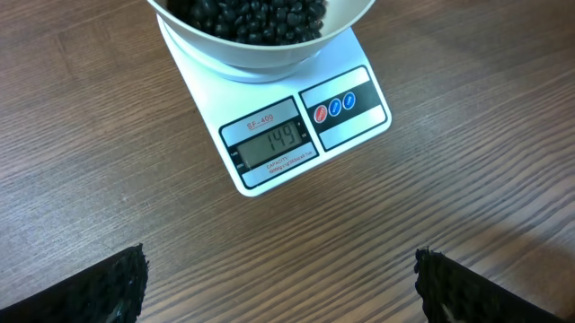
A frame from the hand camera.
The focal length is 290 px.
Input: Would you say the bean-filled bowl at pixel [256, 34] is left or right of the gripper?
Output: left
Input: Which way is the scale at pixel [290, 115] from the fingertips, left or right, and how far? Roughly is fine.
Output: right by 2mm
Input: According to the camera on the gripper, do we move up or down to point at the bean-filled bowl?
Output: up
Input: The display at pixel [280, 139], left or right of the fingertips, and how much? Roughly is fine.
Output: left by 6mm
